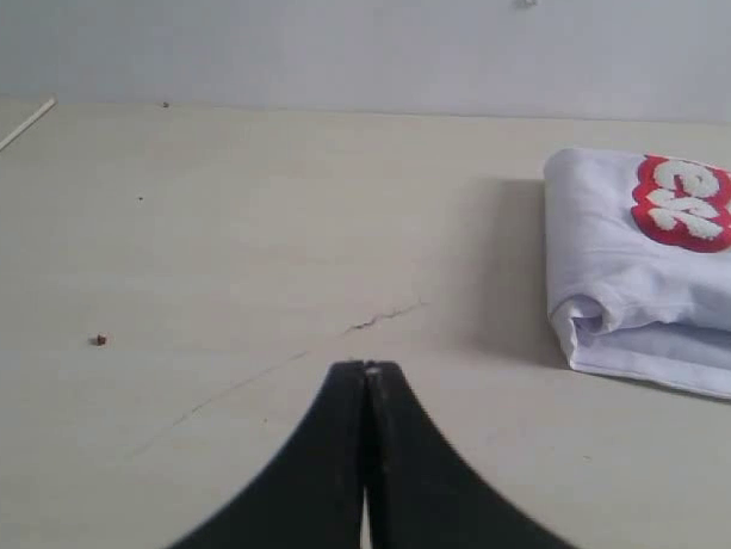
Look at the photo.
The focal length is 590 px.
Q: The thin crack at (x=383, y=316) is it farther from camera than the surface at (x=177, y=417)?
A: yes
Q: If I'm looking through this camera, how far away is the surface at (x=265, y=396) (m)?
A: about 0.340m
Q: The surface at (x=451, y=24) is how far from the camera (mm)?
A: about 593mm
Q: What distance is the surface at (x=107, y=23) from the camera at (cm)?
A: about 60.1cm
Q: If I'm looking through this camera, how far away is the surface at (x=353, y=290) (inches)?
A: about 16.4in
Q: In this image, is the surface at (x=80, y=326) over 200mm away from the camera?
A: yes
